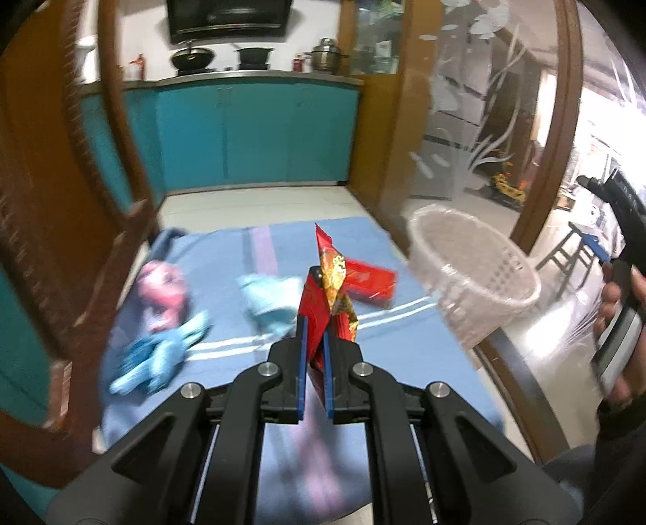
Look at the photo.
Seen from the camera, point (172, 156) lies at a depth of 1289 mm.
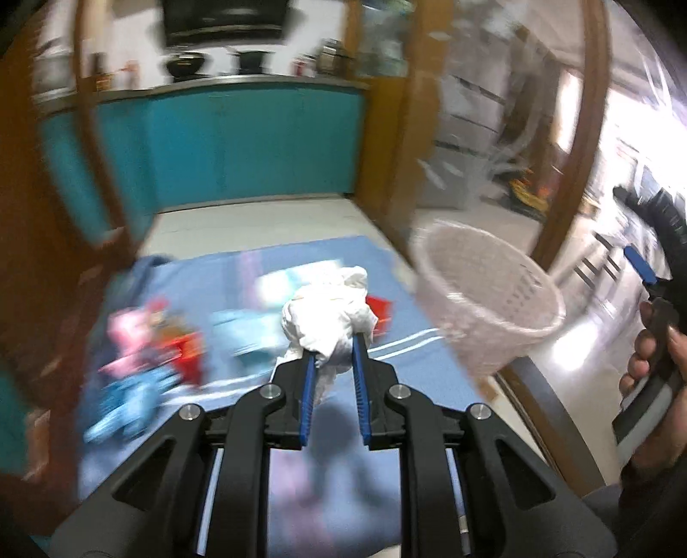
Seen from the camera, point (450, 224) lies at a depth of 446 mm.
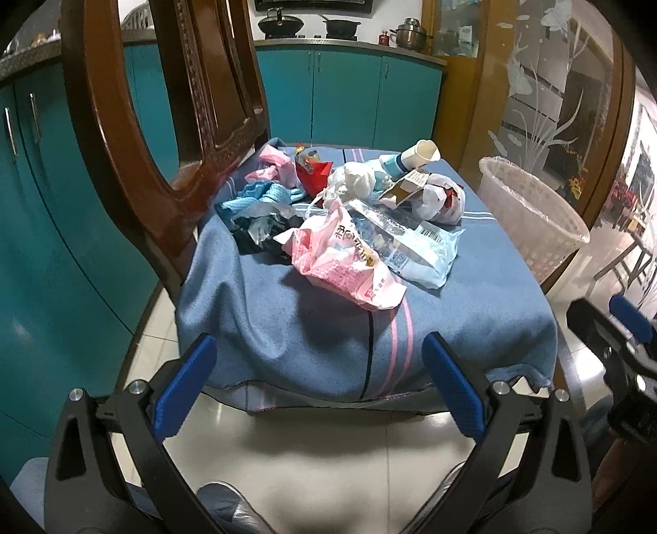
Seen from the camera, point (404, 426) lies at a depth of 515 mm.
